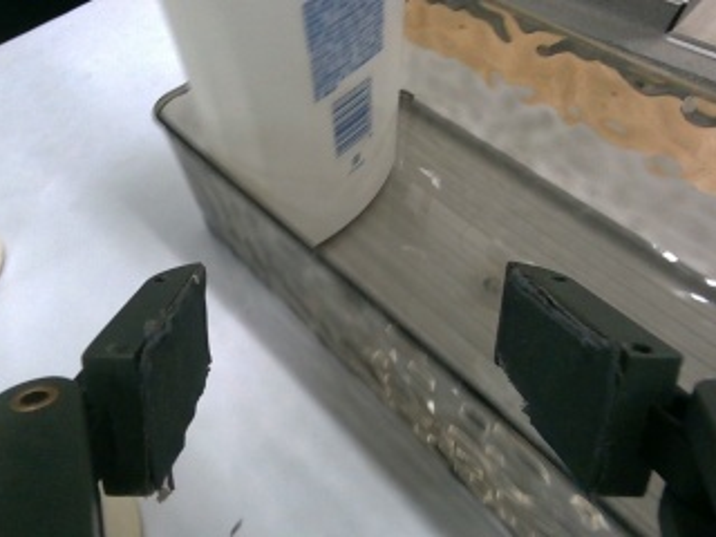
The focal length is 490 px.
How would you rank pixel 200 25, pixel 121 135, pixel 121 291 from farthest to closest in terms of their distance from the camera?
pixel 121 135, pixel 121 291, pixel 200 25

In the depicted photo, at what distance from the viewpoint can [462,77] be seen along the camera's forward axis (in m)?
0.26

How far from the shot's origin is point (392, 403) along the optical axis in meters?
0.19

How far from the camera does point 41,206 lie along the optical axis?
0.848ft

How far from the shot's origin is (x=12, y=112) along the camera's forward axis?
0.992 ft

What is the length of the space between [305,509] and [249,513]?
2.1cm

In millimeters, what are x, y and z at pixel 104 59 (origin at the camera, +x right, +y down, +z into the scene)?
(-183, -151, 333)

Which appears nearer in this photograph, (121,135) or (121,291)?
(121,291)

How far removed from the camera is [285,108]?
0.17 metres

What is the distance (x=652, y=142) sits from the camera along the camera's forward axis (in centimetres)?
21.3

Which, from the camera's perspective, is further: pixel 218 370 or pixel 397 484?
pixel 218 370

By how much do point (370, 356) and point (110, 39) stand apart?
0.33 meters

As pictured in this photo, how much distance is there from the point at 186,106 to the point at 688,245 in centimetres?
22.7

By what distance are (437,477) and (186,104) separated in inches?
7.00

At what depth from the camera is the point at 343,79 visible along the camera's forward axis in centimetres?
17.7

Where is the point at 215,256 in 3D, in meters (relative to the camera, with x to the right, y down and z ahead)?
(-0.072, -0.006, 0.241)

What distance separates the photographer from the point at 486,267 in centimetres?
23.6
